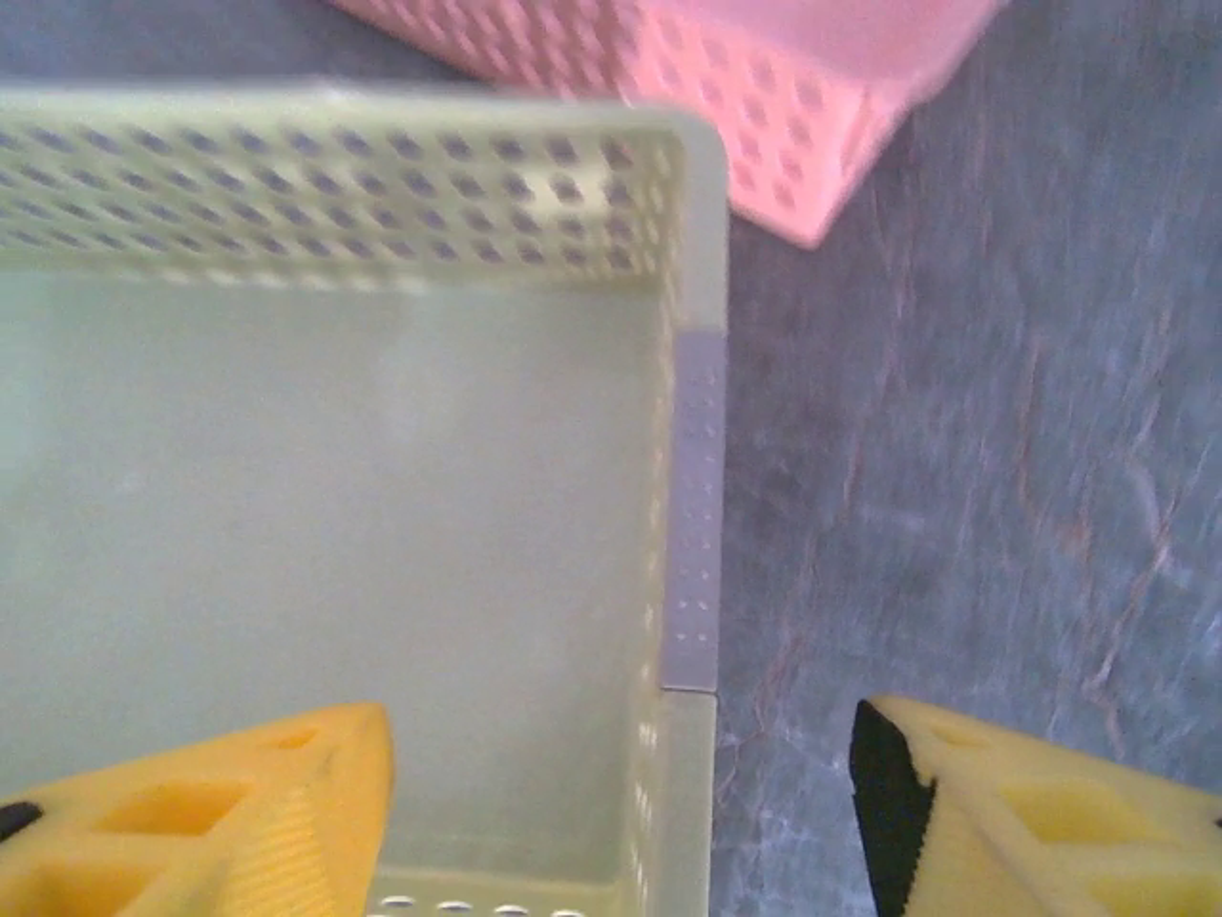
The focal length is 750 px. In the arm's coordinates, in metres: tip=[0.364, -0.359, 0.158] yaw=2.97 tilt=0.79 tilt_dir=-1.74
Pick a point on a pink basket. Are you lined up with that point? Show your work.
Pink basket: at (808, 85)
Going straight down, the gripper lands at: (619, 731)
Gap right in the image ~ 0.053 m
Gap up in the image ~ 0.162 m
Image right, in the arm's axes = (cos(yaw), sin(yaw)) = (cos(2.97), sin(2.97)) = (-0.985, 0.171)
Image up, in the arm's axes = (-sin(yaw), cos(yaw)) = (-0.171, -0.985)
Move = gap right * image right + gap up * image up = 0.053 * (-0.985, 0.171) + 0.162 * (-0.171, -0.985) = (-0.080, -0.151) m
Goal = tip + move = (0.364, -0.359) + (-0.080, -0.151) = (0.284, -0.510) m
Length of the move = sqrt((-0.080)**2 + (-0.151)**2) = 0.171 m
Lined up (within 0.02 m)? 0.171 >= 0.02, so no
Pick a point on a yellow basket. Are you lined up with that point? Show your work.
Yellow basket: at (363, 363)
Going straight down, the gripper lands at: (619, 731)
Gap right in the image ~ -0.089 m
Gap up in the image ~ 0.123 m
Image right, in the arm's axes = (cos(yaw), sin(yaw)) = (cos(2.97), sin(2.97)) = (-0.985, 0.171)
Image up, in the arm's axes = (-sin(yaw), cos(yaw)) = (-0.171, -0.985)
Move = gap right * image right + gap up * image up = -0.089 * (-0.985, 0.171) + 0.123 * (-0.171, -0.985) = (0.067, -0.136) m
Goal = tip + move = (0.364, -0.359) + (0.067, -0.136) = (0.431, -0.495) m
Length of the move = sqrt(0.067**2 + (-0.136)**2) = 0.152 m
Lined up (within 0.02 m)? 0.152 >= 0.02, so no
